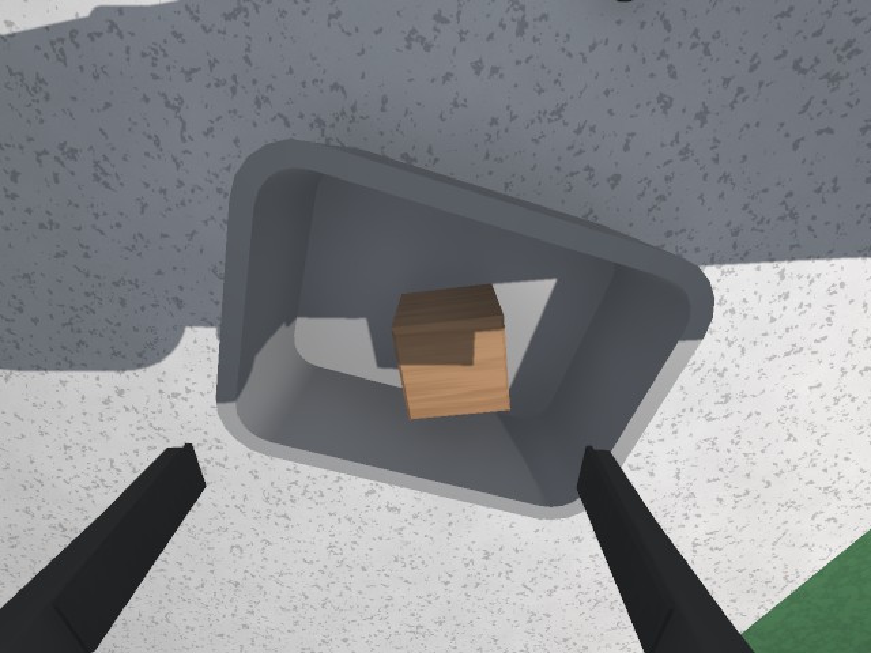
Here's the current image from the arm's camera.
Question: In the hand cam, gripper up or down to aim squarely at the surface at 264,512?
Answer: Down.

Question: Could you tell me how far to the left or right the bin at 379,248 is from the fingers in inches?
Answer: Left by 0.6 in.

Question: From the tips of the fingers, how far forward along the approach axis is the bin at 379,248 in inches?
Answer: 3.9 in.

